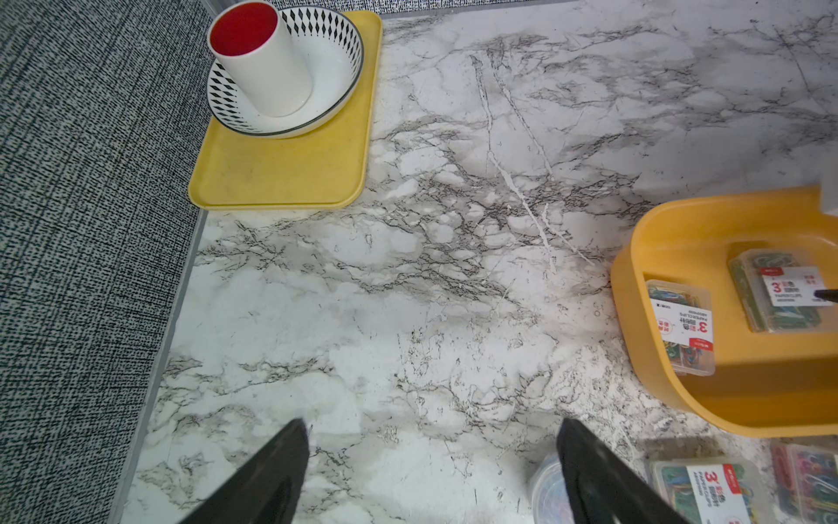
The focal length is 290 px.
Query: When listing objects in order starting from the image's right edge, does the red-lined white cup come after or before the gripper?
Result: after
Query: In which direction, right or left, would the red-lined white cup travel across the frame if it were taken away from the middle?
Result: left
